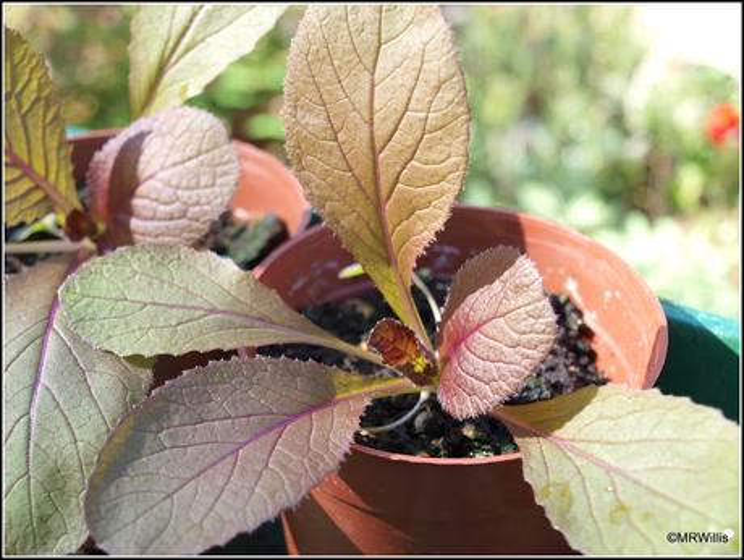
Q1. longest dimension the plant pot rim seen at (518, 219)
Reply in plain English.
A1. About 0.094m.

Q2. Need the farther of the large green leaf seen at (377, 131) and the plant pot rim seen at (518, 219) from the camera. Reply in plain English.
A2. the plant pot rim

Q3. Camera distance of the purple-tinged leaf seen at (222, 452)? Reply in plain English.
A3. It's 0.274m away.

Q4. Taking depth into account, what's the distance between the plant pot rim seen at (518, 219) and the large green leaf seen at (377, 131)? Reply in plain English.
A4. Somewhere around 0.068m.

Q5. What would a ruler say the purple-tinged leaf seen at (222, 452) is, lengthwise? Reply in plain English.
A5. Around 0.064m long.

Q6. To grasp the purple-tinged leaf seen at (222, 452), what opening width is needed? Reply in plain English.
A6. I'd put it at 0.030m.

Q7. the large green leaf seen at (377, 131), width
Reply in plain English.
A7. About 0.036m.

